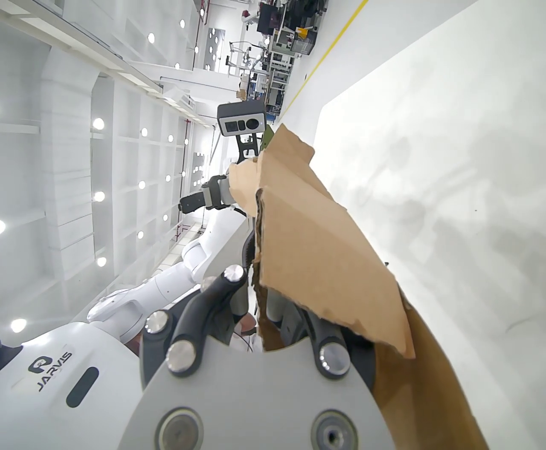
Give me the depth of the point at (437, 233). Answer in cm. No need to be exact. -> around 21 cm
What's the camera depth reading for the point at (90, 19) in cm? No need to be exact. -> around 287 cm
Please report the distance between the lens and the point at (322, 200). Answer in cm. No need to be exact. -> around 11 cm
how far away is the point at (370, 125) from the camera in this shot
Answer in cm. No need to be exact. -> around 37 cm
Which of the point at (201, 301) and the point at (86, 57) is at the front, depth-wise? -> the point at (201, 301)
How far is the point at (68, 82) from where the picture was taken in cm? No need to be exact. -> around 311 cm
